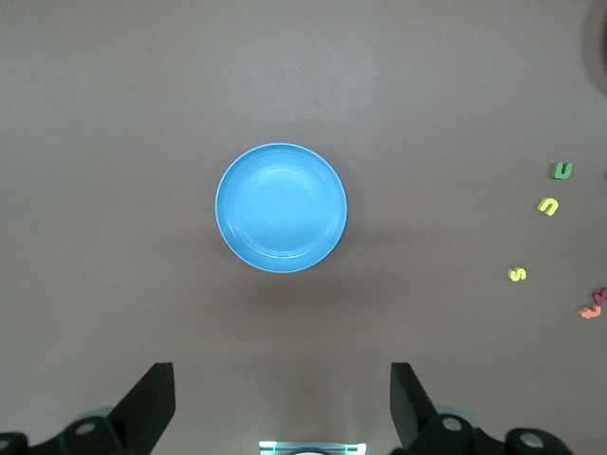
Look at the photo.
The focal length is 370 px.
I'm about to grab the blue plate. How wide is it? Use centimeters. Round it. 20
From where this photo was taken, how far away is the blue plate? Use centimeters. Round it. 56
